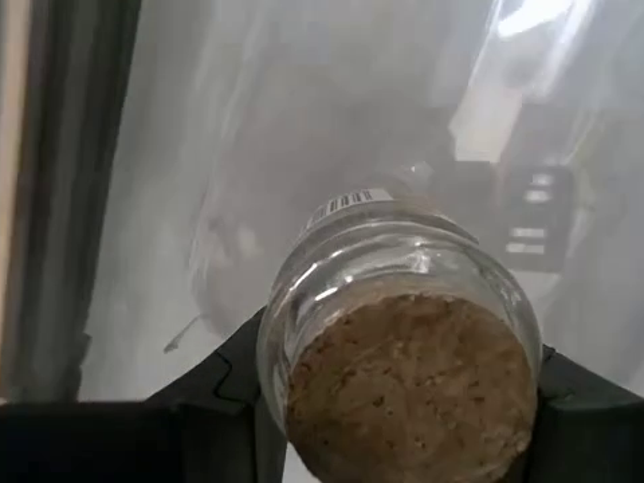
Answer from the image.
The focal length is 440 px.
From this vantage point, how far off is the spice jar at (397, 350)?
59 mm
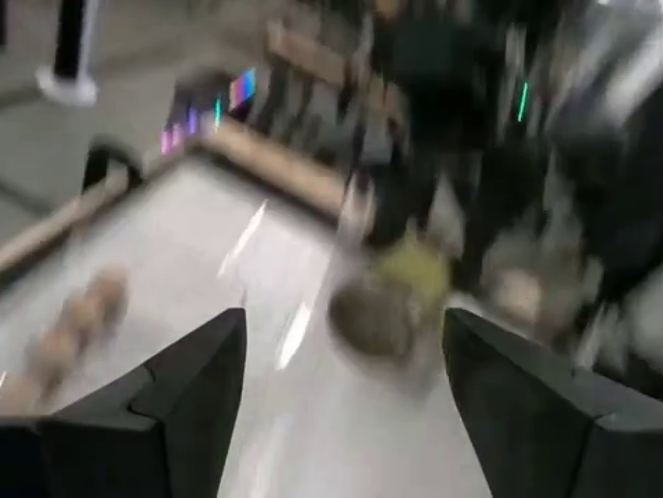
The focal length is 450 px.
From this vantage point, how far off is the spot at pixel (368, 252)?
794 mm
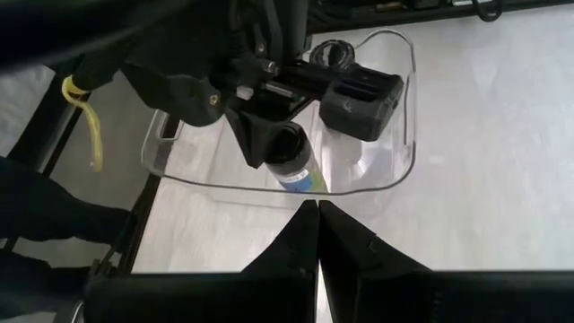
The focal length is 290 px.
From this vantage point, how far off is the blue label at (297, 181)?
266 mm
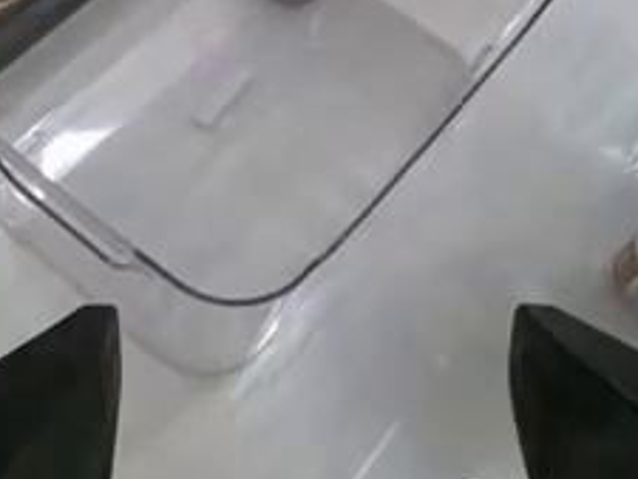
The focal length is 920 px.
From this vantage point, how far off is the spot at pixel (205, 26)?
475 mm
